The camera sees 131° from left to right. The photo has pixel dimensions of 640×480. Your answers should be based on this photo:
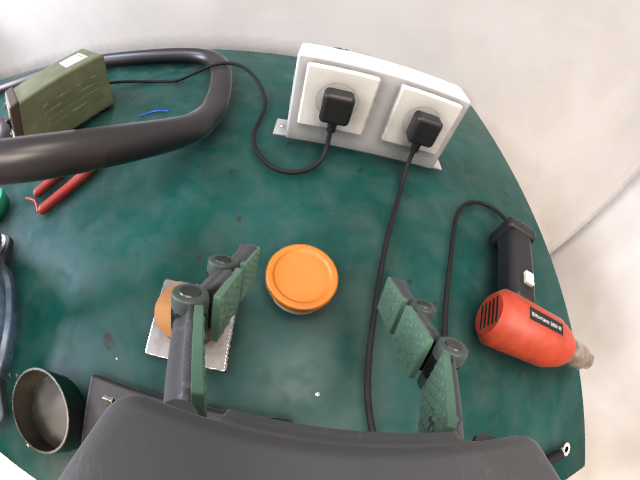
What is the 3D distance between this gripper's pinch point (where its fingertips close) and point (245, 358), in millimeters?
96

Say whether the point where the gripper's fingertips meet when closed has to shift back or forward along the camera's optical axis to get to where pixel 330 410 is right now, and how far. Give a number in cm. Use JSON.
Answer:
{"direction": "forward", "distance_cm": 2.7}

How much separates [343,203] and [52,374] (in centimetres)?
33.6

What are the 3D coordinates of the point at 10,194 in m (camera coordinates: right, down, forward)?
(-0.450, -0.066, 0.223)

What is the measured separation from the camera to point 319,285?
0.23 meters

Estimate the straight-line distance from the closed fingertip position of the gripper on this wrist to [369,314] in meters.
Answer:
0.10

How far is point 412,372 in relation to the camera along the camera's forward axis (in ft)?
0.39

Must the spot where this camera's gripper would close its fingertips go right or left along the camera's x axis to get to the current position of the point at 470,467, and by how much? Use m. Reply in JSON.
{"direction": "right", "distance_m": 0.027}

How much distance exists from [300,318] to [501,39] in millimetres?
743

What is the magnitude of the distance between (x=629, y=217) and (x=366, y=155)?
1.35 metres

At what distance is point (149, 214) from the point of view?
259 mm

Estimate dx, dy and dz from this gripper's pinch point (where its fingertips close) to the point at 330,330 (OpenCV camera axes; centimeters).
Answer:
(0.8, 4.7, 6.5)

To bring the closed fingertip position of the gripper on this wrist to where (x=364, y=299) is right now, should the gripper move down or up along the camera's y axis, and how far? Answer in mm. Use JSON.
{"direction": "down", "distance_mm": 25}

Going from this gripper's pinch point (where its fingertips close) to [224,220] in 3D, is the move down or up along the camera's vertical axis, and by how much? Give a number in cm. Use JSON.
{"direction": "up", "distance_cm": 5.0}

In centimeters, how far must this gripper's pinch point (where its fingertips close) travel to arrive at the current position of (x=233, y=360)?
10.2

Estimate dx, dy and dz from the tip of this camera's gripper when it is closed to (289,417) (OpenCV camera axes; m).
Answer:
(-0.024, 0.107, 0.018)

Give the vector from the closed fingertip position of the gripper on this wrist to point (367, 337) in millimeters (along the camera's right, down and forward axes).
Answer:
(41, 55, 67)

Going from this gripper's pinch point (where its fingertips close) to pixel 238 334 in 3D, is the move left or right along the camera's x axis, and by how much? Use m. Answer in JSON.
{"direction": "left", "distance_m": 0.068}

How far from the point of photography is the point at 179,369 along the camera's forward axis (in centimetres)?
7.0

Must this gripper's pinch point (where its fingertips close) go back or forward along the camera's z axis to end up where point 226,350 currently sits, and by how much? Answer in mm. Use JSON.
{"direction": "forward", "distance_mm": 31}
